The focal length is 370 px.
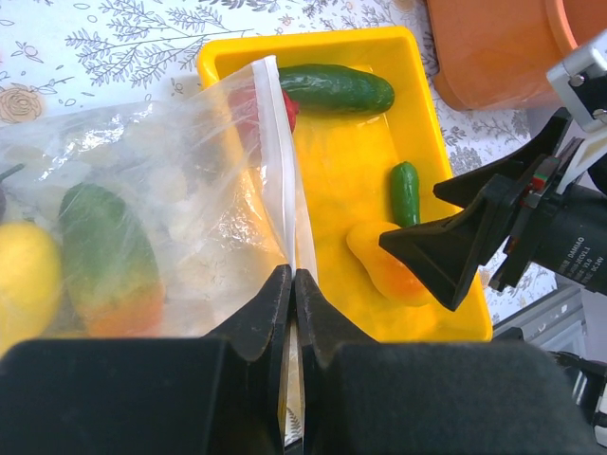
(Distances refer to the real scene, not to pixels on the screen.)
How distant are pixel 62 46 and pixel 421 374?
14.16 inches

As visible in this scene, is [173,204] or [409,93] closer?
[173,204]

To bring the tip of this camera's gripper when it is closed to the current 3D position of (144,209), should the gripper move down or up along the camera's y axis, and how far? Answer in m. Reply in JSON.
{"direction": "up", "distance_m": 0.035}

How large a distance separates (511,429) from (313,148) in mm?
383

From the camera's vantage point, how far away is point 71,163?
28.8 cm

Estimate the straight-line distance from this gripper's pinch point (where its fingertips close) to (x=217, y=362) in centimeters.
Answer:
11.7

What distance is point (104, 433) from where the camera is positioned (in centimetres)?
2.9

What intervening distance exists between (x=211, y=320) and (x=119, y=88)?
8.40 inches

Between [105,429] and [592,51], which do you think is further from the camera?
[592,51]

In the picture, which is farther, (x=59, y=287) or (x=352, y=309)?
(x=352, y=309)

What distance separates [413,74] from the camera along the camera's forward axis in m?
0.401

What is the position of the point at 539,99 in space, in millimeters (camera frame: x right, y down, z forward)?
(332, -180, 501)

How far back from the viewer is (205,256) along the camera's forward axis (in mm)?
333

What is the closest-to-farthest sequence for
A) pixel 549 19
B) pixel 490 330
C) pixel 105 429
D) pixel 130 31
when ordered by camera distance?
pixel 105 429, pixel 130 31, pixel 549 19, pixel 490 330

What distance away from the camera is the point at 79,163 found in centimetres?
29.0

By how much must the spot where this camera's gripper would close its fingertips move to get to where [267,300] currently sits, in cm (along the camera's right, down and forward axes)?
(-0.6, 0.1, -4.6)

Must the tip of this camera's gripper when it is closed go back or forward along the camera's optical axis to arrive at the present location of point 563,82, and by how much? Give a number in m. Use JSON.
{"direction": "forward", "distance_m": 0.037}

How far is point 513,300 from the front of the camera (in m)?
0.566

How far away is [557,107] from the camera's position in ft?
1.985

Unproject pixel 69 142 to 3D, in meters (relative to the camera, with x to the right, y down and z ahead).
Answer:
(-0.178, -0.069, 0.289)

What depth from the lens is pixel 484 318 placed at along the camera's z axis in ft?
1.415

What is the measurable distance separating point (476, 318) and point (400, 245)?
22.3 cm

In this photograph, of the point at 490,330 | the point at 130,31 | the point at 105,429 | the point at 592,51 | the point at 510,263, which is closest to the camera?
the point at 105,429

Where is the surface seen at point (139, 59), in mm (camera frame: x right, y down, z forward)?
(-135, -148, 318)

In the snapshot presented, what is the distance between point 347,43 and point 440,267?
0.764 feet

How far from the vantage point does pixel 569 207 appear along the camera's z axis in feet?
0.707

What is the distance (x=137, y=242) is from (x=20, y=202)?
85 mm
